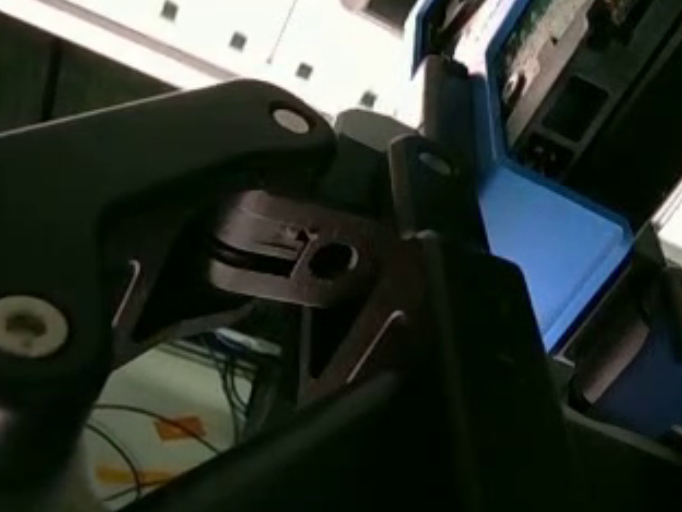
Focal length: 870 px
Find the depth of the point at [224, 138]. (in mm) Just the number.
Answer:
103
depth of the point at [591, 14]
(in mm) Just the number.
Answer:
123
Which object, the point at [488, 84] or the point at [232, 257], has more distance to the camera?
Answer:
point at [488, 84]
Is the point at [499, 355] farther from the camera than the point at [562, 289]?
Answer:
no
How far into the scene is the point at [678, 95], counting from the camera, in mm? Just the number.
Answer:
122
